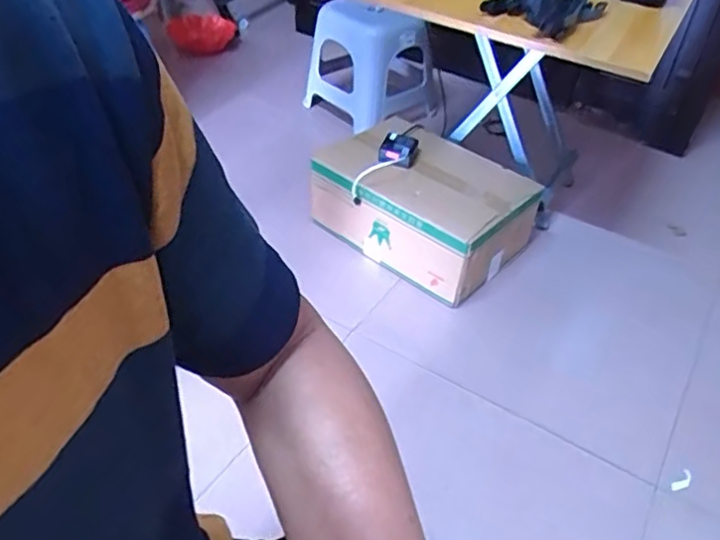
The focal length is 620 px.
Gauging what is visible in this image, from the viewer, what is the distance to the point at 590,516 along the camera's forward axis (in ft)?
3.418

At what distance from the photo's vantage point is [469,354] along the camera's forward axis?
50.75 inches

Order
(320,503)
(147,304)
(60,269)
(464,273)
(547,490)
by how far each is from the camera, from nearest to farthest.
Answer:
(60,269) < (147,304) < (320,503) < (547,490) < (464,273)

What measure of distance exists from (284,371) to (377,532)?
10.6 cm

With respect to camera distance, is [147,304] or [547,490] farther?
[547,490]

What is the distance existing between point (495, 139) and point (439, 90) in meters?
0.231

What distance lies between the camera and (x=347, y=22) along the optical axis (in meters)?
1.643

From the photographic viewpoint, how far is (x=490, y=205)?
124.8 cm

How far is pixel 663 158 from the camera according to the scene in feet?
5.663

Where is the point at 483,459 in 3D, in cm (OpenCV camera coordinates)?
(23.0, 35.2, 114.2)

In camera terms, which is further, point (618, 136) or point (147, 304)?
point (618, 136)

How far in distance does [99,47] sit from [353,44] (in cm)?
151.0

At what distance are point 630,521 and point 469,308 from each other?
516 millimetres

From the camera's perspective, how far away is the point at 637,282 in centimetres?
142.2

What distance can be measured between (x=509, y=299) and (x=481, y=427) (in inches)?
14.04

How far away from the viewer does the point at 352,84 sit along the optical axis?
1.711 metres

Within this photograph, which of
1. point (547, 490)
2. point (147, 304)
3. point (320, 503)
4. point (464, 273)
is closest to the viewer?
point (147, 304)

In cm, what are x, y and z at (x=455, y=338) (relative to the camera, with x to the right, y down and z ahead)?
(20.8, 15.0, 133.8)

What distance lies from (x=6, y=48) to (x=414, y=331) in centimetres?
125.4

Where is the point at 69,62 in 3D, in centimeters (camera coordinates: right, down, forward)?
(-10.0, -7.2, 22.0)

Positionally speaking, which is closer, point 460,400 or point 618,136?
point 460,400

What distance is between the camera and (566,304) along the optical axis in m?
1.416

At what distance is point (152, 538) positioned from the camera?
0.987 feet
